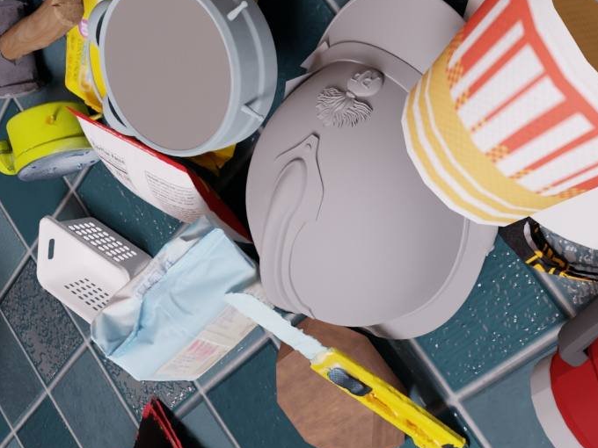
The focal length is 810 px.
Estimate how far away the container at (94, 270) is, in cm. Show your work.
Endpoints: (39, 221), (124, 286)
Actual size ≈ 10.4 cm
Size in pixels = sqrt((124 - 39)^2 + (286 - 221)^2) = 107 px
Distance from the camera = focal length * actual size / size in pixels = 810 * 10.4 / 107 = 78.7 cm
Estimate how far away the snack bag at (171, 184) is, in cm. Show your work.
Endpoints: (85, 134), (250, 237)
Actual size ≈ 15.6 cm
Size in pixels = sqrt((250 - 85)^2 + (237 - 134)^2) = 195 px
Distance from the camera = focal length * actual size / size in pixels = 810 * 15.6 / 195 = 64.8 cm
